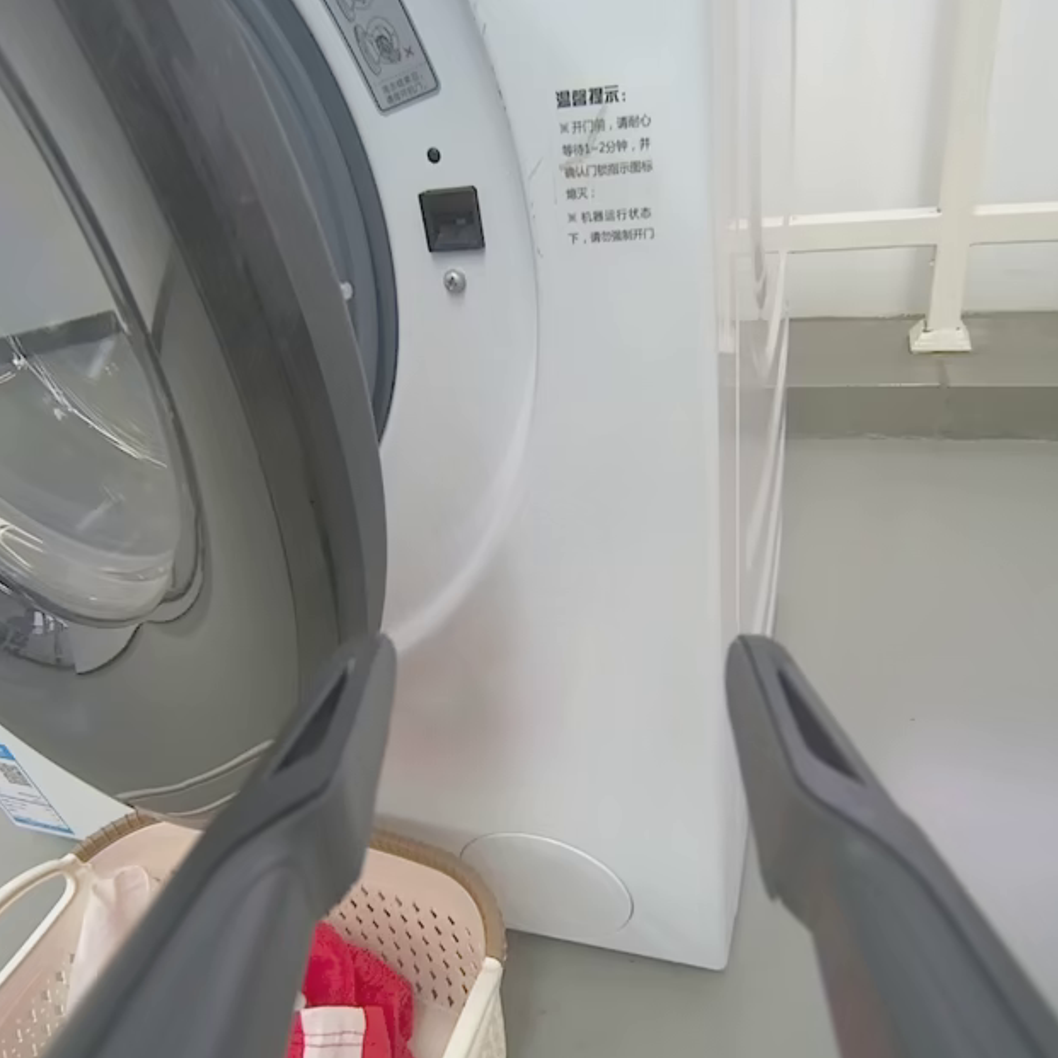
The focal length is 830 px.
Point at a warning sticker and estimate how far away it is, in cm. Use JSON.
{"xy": [605, 126], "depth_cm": 27.1}
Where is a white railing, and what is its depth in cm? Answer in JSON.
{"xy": [961, 224], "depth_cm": 111.6}
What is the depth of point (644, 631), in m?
0.388
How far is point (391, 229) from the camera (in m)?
0.335
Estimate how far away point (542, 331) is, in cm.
31.8
